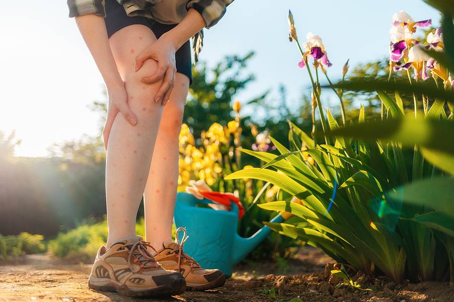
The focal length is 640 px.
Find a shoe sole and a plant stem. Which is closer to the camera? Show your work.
Shoe sole: pixel (136, 291), depth ≈ 158.1 cm
Plant stem: pixel (316, 95), depth ≈ 197.7 cm
Compare the depths: 158.1 < 197.7
Answer: shoe sole
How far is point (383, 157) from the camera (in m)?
1.872
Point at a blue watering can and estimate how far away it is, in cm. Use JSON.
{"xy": [215, 233], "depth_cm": 240.2}
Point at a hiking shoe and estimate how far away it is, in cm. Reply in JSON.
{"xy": [132, 271], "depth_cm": 162.8}
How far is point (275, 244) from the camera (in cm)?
318.5
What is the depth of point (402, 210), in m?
1.819
